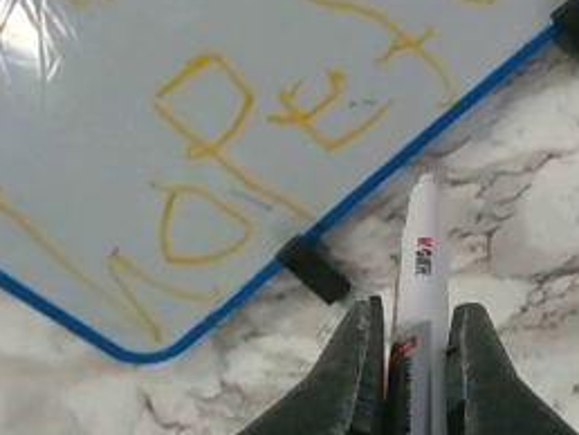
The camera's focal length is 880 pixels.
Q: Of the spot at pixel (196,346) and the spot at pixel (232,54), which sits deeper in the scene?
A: the spot at pixel (196,346)
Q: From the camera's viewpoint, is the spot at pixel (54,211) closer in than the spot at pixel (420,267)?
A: nope
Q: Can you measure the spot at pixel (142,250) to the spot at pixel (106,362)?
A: 0.093 metres
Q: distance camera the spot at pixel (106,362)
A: 0.424 metres
